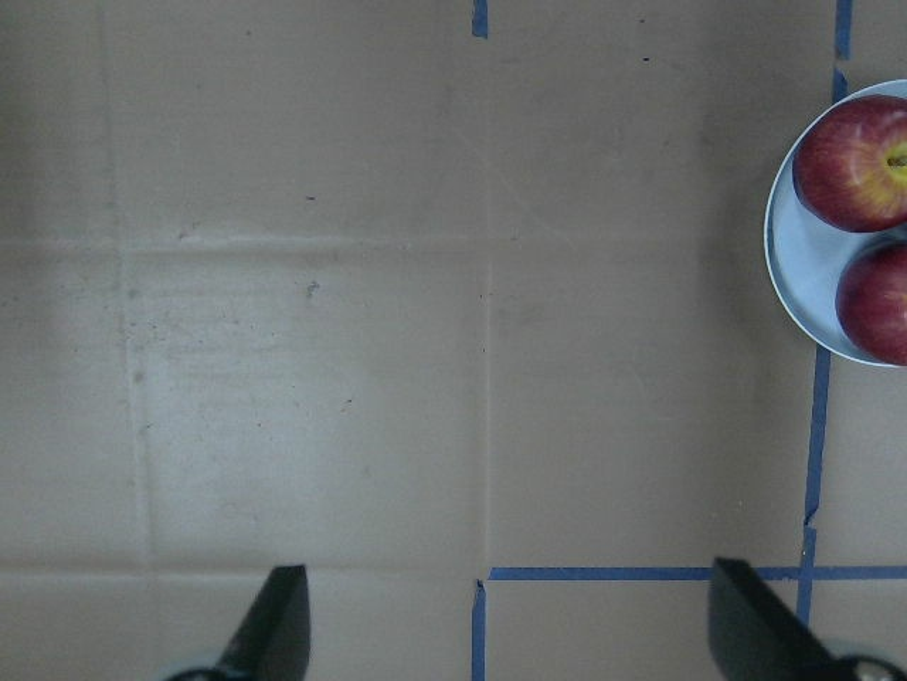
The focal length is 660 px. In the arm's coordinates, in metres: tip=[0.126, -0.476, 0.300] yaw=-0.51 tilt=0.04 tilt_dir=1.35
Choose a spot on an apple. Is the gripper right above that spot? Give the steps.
Apple: pixel (852, 155)
Where the gripper would land: (482, 395)
Offset right in the image ≈ 0.206 m
Offset up in the image ≈ 0.143 m
Image right, in the arm's axes = (cos(yaw), sin(yaw)) = (cos(-0.51), sin(-0.51)) = (0.873, -0.488)
Image up, in the arm's axes = (-sin(yaw), cos(yaw)) = (0.488, 0.873)
Move = offset right × image right + offset up × image up = 0.206 × (0.873, -0.488) + 0.143 × (0.488, 0.873) = (0.250, 0.024) m
Target = tip + move = (0.126, -0.476) + (0.250, 0.024) = (0.376, -0.452) m
Distance to move = √(0.250² + 0.024²) = 0.251 m
Lined up (within 0.02 m)? 0.251 ≥ 0.02, so no
